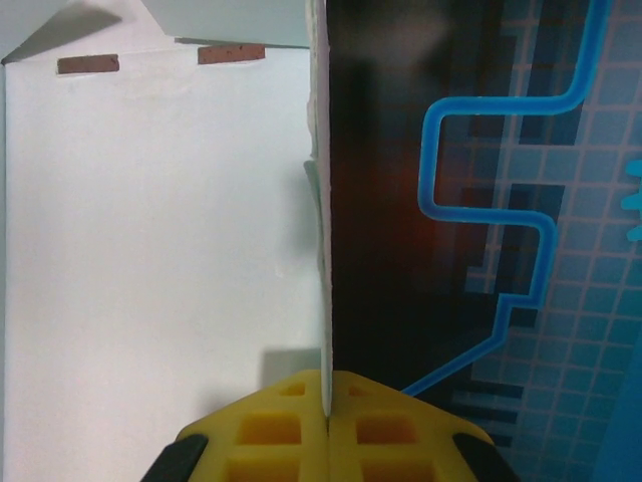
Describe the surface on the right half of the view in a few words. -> Dark, printed with a blue grid pattern
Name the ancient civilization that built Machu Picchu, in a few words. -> The Inca
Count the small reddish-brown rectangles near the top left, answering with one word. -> Two
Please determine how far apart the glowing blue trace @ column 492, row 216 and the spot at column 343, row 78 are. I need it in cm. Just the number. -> 22.2
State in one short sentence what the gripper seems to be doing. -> The gripper seems to be gripping the thin edge of a white box or panel.
